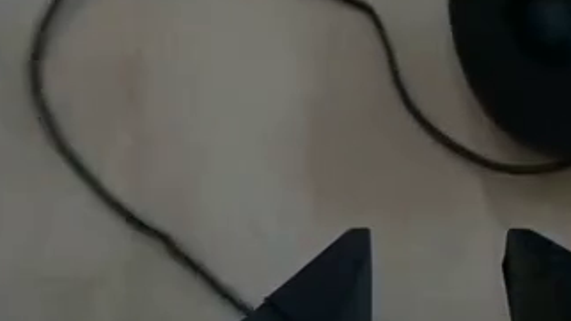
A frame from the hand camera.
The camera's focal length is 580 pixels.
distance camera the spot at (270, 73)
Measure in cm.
16.1

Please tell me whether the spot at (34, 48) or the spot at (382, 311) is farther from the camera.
spot at (34, 48)

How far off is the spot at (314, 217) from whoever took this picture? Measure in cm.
14.2

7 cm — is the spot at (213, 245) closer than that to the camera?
No

